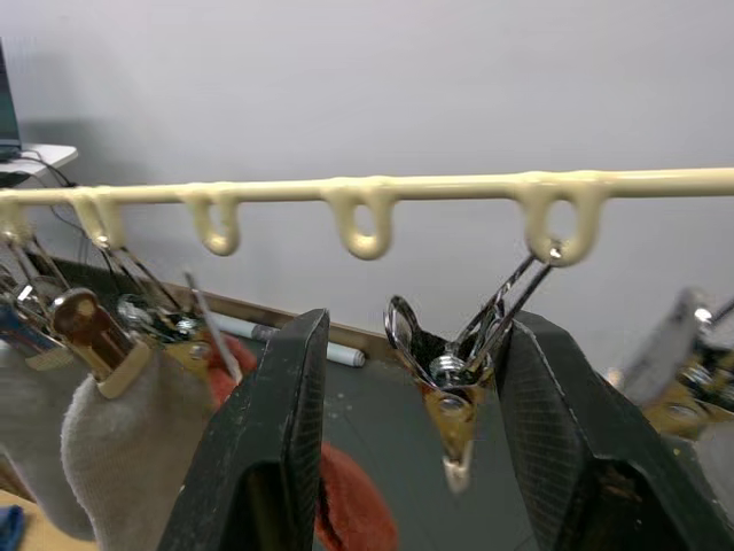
Query: Which is further off, the metal clip at pixel (453, 372) or point (565, 499)?
A) point (565, 499) B) the metal clip at pixel (453, 372)
Result: B
Query: How far off is point (178, 339) from whoever took this picture?
A) 135mm B) 275mm C) 67mm D) 560mm
Result: A
Query: Work out whether point (290, 396) or point (422, 366) is the more distant one.
A) point (290, 396) B) point (422, 366)
Result: B
Query: From the camera's point of view, which is nearer: point (477, 363) or point (239, 433)?
A) point (477, 363) B) point (239, 433)
Result: B
Query: Does the gap between the lens and point (150, 380) exceed 80mm?
A) No B) Yes
Result: B
Query: What is the distance between point (565, 499) and the metal clip at pixel (453, 372), measured point to point?
A) 14mm B) 38mm C) 23mm D) 63mm
Result: B
